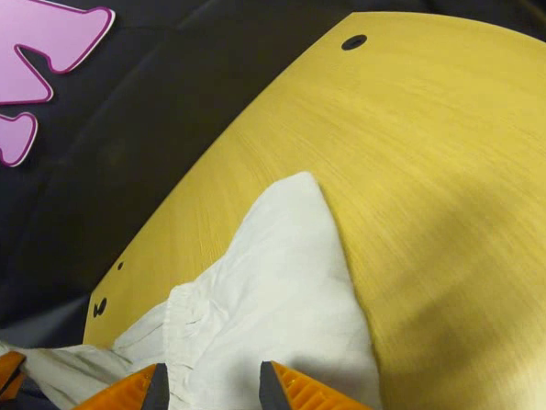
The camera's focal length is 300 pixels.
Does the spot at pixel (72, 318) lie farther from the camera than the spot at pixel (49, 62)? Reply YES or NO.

YES

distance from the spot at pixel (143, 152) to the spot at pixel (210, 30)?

0.298 meters

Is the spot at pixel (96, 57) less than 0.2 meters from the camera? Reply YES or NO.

NO

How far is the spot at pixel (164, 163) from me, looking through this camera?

0.555 meters

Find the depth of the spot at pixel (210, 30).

0.443 meters

